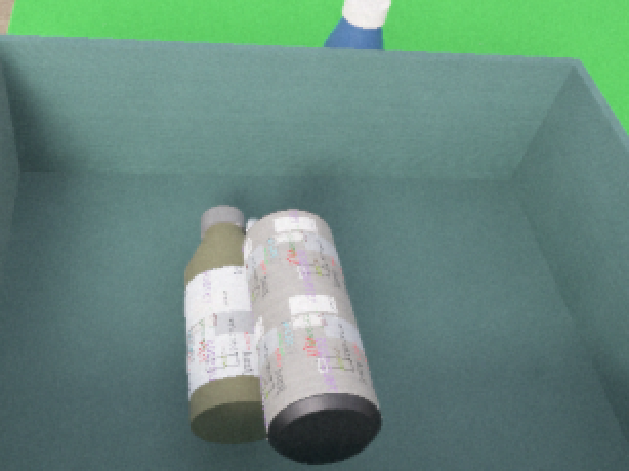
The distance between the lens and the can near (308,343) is thirty-four centimetres.
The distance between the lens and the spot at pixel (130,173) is fifty-three centimetres.
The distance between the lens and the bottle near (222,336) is forty centimetres.
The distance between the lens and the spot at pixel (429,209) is fifty-seven centimetres.
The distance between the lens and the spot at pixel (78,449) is forty centimetres.
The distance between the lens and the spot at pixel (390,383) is forty-six centimetres.
